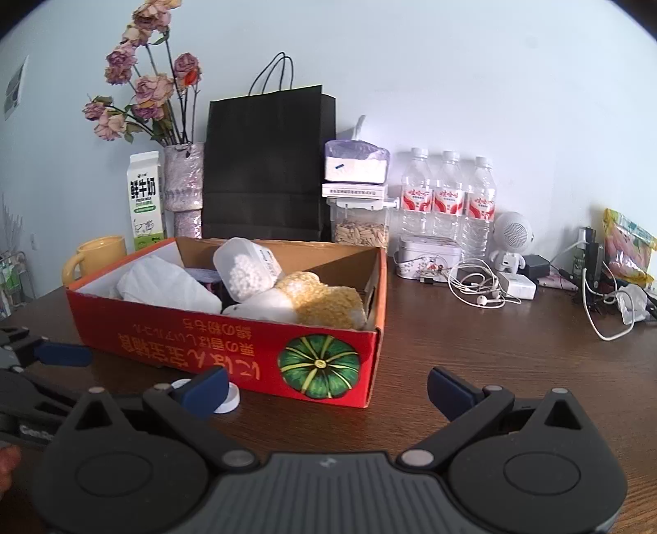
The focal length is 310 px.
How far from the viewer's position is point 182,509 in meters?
0.038

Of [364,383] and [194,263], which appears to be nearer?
[364,383]

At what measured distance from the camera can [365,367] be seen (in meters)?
0.207

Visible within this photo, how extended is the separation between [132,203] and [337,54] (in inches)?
21.05

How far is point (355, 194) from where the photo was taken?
45.3 cm

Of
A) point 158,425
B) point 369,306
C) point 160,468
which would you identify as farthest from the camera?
point 369,306

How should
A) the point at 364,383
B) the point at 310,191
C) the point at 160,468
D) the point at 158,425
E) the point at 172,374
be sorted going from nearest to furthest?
the point at 160,468, the point at 158,425, the point at 364,383, the point at 172,374, the point at 310,191

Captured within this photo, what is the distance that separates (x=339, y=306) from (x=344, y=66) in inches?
20.58

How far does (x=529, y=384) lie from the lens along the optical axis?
0.800 ft

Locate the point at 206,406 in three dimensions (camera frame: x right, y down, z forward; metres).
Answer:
(-0.046, 0.041, 0.102)

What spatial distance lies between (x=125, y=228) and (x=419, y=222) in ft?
2.785

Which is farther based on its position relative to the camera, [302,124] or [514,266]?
[514,266]

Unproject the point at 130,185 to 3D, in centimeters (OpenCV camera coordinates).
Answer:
(-42.2, -23.5, 51.7)

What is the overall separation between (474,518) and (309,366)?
181 millimetres

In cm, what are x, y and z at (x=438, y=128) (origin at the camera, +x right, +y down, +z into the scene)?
(21.3, -32.8, 50.6)

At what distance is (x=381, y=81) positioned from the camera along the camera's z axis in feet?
1.616

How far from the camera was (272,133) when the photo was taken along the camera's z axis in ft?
1.619

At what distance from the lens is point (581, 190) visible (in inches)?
18.17

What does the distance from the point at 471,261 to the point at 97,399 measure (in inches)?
23.59

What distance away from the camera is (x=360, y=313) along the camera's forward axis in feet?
0.956

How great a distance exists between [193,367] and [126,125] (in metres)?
0.592

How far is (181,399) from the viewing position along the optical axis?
88mm

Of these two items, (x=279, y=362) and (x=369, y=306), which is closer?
(x=279, y=362)
